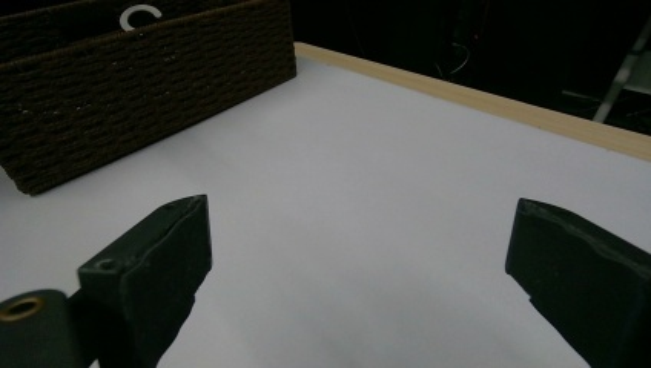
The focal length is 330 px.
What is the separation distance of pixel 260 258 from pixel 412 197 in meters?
0.15

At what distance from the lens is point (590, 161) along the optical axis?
32.9cm

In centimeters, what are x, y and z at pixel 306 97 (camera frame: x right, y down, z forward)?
(-2.7, -12.5, 48.2)

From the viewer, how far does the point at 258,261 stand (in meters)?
0.27

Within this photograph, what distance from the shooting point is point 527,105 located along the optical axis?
45.8cm

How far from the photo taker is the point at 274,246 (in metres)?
0.28

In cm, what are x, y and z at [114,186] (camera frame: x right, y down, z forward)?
(-22.4, 0.3, 35.3)

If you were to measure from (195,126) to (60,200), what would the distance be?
169 mm

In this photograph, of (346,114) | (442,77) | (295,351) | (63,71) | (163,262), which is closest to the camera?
(163,262)

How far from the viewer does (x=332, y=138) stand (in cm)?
39.5

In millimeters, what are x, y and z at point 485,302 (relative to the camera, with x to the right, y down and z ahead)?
(110, 82, 227)

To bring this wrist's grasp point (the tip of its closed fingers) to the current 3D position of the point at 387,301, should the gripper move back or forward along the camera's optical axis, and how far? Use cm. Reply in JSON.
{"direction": "forward", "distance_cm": 12.1}

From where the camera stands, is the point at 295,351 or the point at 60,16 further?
the point at 60,16

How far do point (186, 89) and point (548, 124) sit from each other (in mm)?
455

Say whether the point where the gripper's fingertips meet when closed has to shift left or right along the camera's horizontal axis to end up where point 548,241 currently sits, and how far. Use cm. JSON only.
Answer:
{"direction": "right", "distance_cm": 4.4}

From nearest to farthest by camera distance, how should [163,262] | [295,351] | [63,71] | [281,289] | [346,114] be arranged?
[163,262] < [295,351] < [281,289] < [63,71] < [346,114]

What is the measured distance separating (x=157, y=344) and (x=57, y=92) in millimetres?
360

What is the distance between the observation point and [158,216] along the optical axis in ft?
0.26

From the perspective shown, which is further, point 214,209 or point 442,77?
point 442,77

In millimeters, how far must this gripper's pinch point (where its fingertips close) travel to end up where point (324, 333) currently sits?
141

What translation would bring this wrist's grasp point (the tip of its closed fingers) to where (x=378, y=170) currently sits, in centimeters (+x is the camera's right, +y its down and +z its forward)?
(4.6, -2.0, 23.1)

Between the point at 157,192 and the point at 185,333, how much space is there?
168 mm

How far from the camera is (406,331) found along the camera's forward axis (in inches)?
8.50

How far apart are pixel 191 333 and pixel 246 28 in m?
0.37

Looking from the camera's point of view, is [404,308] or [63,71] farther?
[63,71]

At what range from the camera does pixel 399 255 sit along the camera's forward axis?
0.860 feet

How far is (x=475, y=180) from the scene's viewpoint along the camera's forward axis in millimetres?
323
